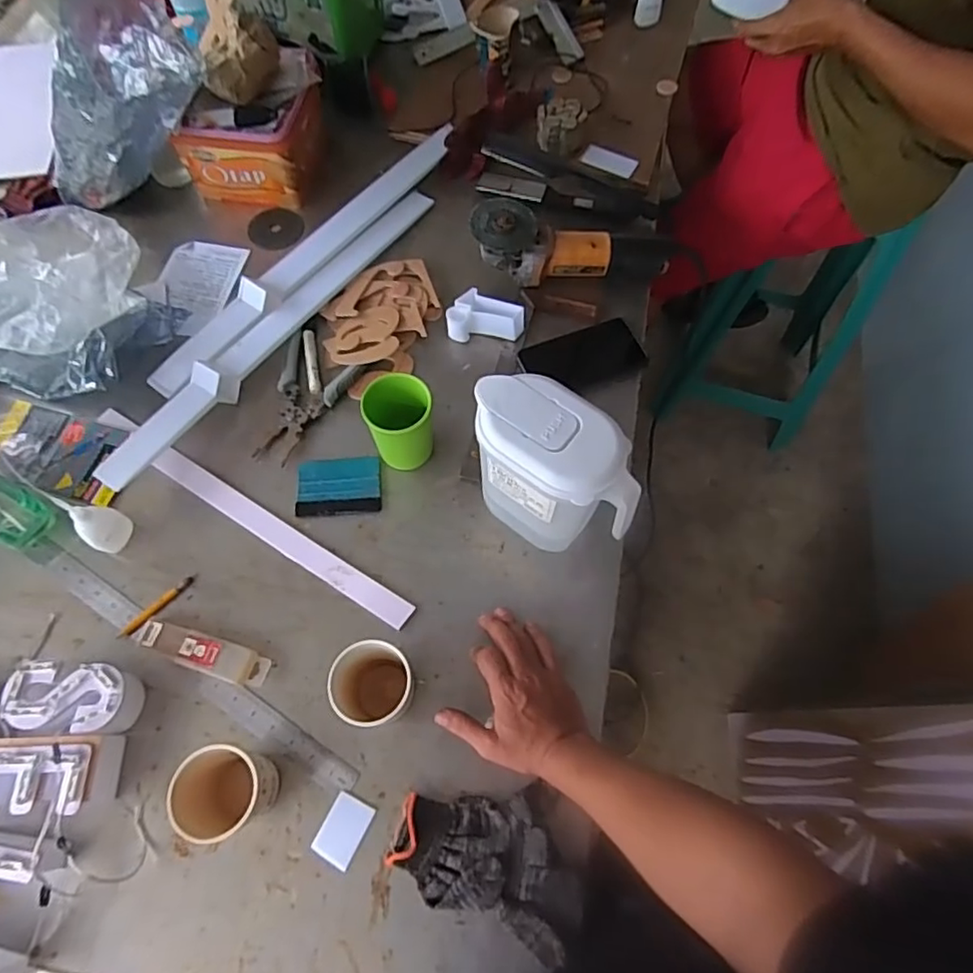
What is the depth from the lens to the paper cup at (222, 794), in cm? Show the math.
Opposite edges: (166, 794), (278, 794)
Real size parallel to the image plane ≈ 10.0 cm
Size in pixels = 278 - 166 = 112 px
Focal length ≈ 600 px
Depth = focal length × real size / size in pixels = 600 × 10.0 / 112 = 53.6 cm
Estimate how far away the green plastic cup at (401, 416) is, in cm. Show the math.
Opposite edges: (396, 373), (396, 470)
Real size parallel to the image plane ≈ 11.0 cm
Size in pixels = 470 - 373 = 97 px
Depth = focal length × real size / size in pixels = 600 × 11.0 / 97 = 68.0 cm
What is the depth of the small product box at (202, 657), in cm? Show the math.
Opposite edges: (136, 632), (267, 675)
Real size parallel to the image plane ≈ 14.3 cm
Size in pixels = √((267 - 136)² + (675 - 632)²) = 138 px
Depth = focal length × real size / size in pixels = 600 × 14.3 / 138 = 62.2 cm
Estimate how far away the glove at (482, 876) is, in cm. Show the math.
Opposite edges: (385, 865), (565, 865)
Real size parallel to the image plane ≈ 16.3 cm
Size in pixels = 565 - 385 = 180 px
Depth = focal length × real size / size in pixels = 600 × 16.3 / 180 = 54.3 cm
